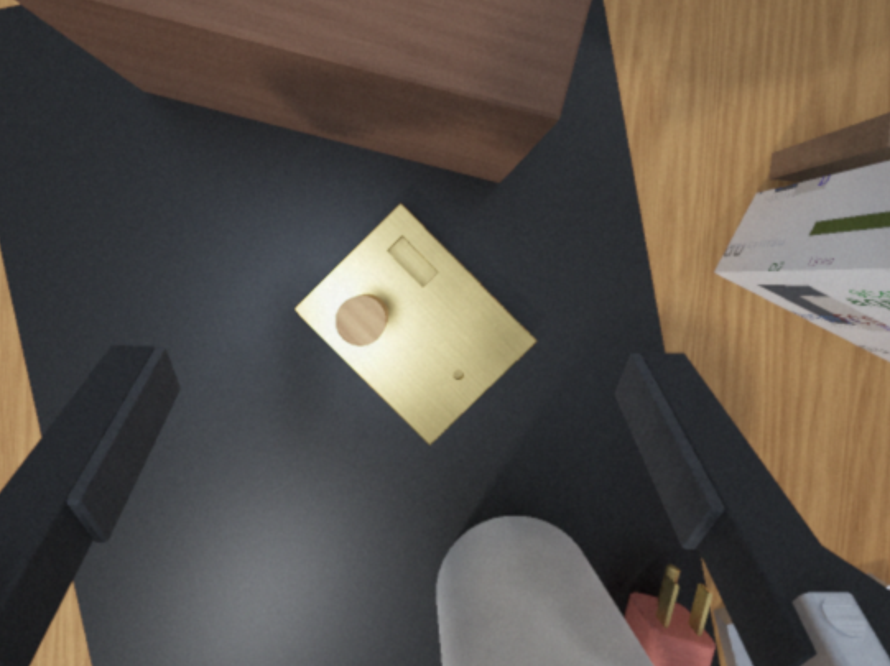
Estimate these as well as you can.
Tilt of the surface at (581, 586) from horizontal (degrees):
89
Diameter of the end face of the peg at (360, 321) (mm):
18
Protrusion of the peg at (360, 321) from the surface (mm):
22
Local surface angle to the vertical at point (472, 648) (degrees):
0
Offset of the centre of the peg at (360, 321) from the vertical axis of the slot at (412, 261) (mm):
28
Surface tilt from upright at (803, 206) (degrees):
0
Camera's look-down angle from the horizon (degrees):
83
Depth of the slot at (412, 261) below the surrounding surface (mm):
9
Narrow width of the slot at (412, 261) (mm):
9
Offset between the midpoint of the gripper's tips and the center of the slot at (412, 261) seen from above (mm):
27
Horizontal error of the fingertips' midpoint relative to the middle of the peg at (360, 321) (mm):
16
